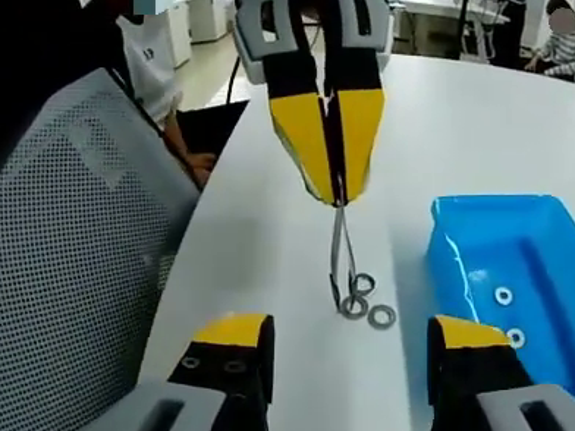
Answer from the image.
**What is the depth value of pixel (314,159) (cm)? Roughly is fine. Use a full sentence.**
Pixel (314,159) appears at a camera distance of 12 centimeters.

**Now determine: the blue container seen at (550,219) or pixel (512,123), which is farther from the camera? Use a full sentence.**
Of the blue container seen at (550,219) and pixel (512,123), the one sitting further away is pixel (512,123).

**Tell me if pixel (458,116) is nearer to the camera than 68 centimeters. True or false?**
true

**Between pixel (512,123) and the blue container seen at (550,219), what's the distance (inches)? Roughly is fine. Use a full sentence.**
From pixel (512,123) to the blue container seen at (550,219) it is 10 inches.

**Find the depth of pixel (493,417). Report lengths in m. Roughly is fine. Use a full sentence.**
From where the picture was taken, pixel (493,417) is about 0.04 meters away.

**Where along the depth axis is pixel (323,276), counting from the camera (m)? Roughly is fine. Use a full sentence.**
Pixel (323,276) is at a depth of 0.23 meters.

